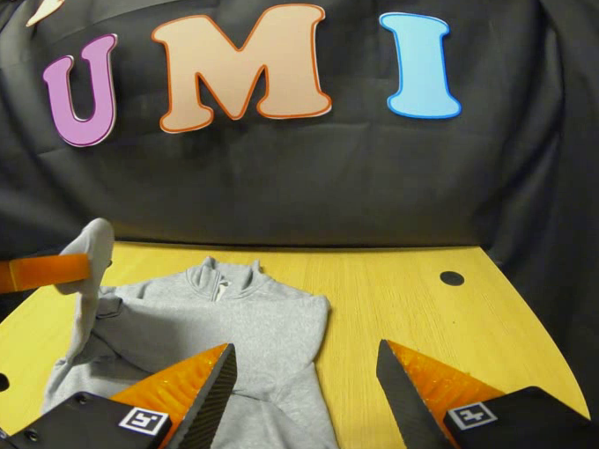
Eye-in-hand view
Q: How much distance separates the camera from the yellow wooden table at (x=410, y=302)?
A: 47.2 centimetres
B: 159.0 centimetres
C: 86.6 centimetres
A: A
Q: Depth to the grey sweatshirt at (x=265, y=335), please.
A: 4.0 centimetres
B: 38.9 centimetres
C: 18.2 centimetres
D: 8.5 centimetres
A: B
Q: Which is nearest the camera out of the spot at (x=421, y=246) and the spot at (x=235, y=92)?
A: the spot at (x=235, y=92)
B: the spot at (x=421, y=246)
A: A
